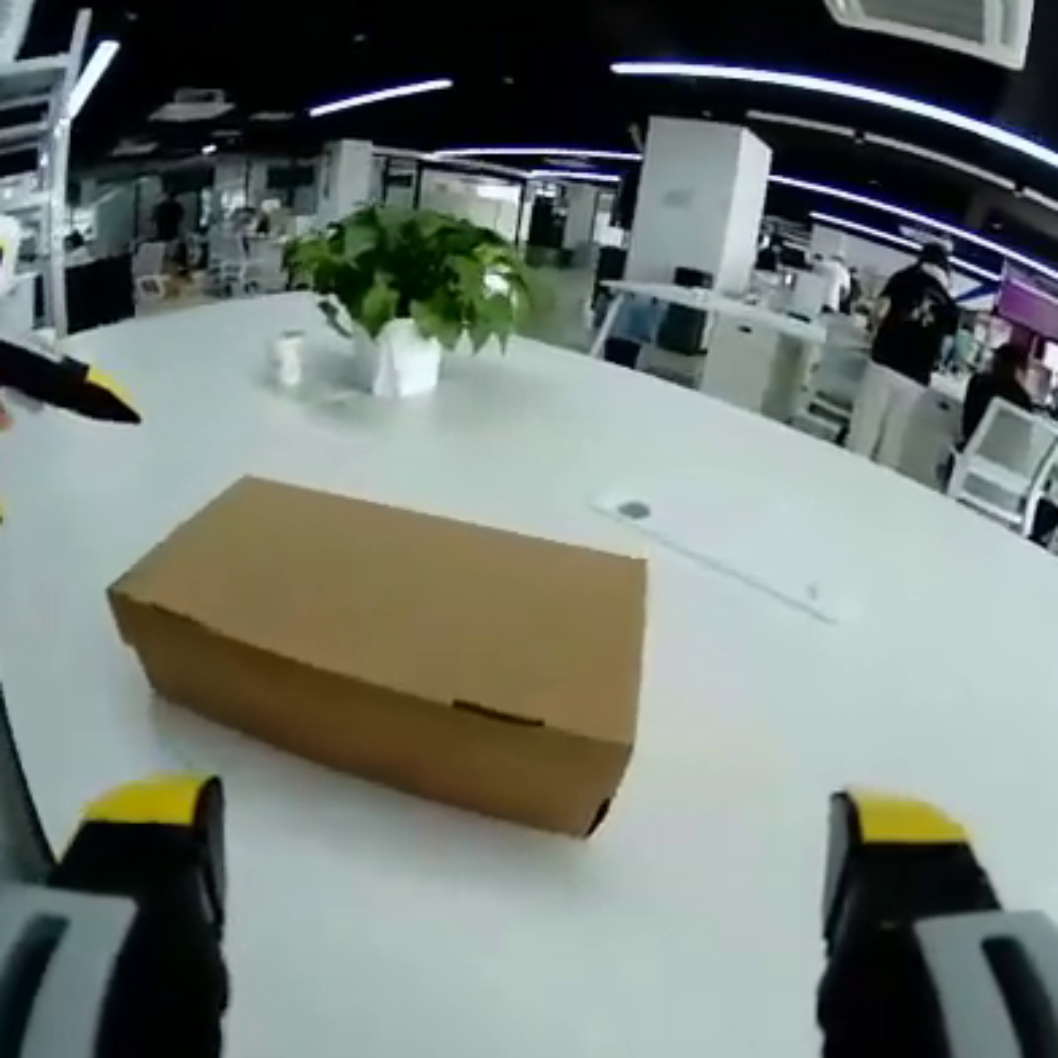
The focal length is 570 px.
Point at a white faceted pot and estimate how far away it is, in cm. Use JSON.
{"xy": [398, 363], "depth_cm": 82.1}
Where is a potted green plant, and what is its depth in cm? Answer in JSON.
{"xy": [422, 282], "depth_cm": 73.9}
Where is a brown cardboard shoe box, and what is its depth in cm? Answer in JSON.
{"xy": [443, 659], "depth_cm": 25.7}
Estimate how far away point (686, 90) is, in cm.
395.9
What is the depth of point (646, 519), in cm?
59.6
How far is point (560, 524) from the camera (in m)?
0.565
